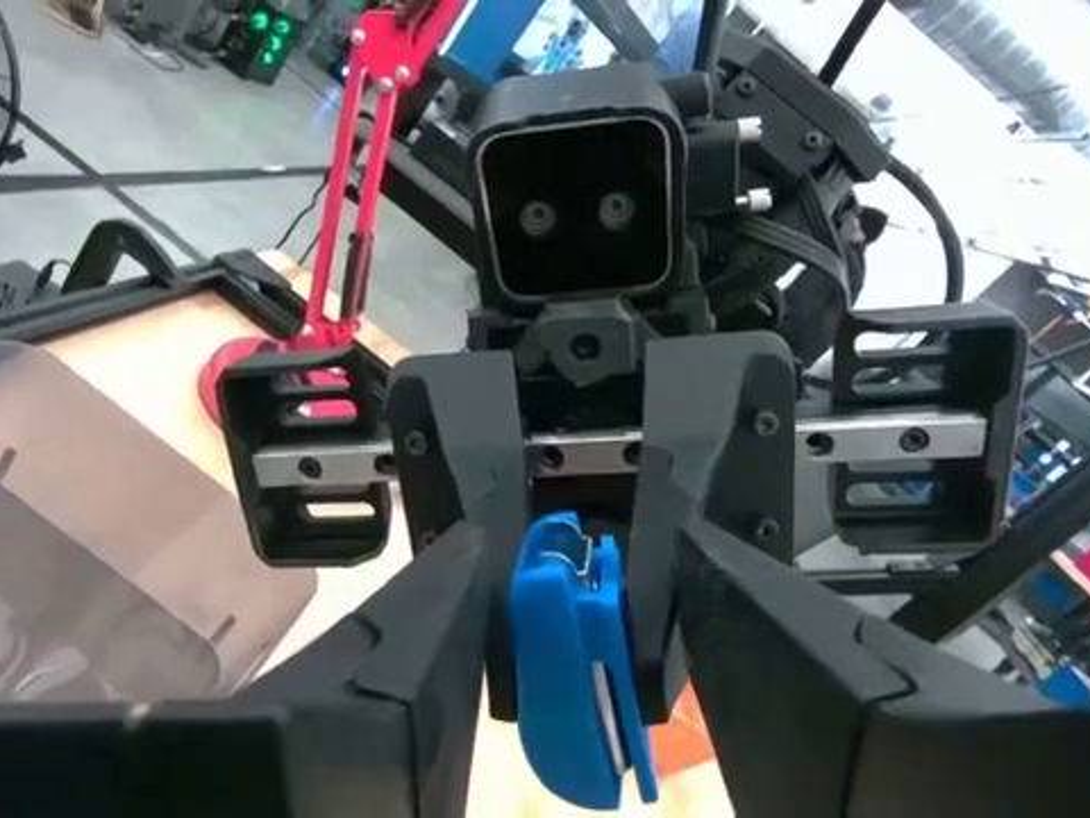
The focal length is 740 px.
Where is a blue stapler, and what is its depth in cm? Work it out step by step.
Position in the image: (550, 728)
Edges: (516, 671), (626, 654)
Span in pixels = sqrt((626 - 516)^2 + (671 - 654)^2) = 111 px
True span: about 1.5 cm
Depth = focal length * true span / span in pixels = 740 * 1.5 / 111 = 10.0 cm
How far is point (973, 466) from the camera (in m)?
0.162
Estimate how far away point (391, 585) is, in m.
0.082
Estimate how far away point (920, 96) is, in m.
4.025
